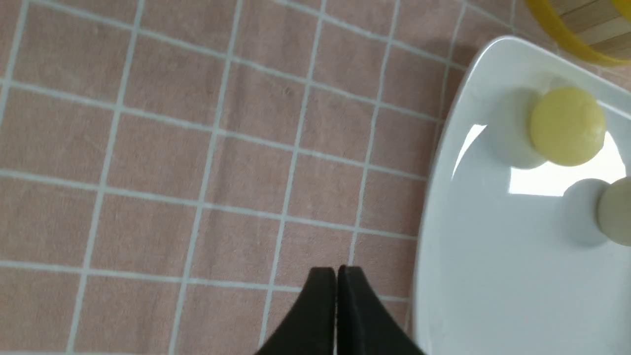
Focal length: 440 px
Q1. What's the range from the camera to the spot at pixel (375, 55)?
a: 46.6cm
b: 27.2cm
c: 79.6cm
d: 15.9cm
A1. b

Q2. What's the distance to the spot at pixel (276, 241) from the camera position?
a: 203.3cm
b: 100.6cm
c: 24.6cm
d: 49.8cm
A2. c

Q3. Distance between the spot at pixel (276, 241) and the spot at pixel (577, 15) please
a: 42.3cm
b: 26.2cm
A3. b

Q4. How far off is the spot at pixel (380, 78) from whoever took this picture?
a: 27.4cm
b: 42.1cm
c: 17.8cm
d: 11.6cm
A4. a

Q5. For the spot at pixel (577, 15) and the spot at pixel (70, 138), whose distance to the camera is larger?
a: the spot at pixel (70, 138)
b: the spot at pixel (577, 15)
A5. b

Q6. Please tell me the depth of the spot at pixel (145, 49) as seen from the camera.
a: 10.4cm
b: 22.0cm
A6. b

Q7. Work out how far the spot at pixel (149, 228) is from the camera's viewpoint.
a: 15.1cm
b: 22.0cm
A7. b

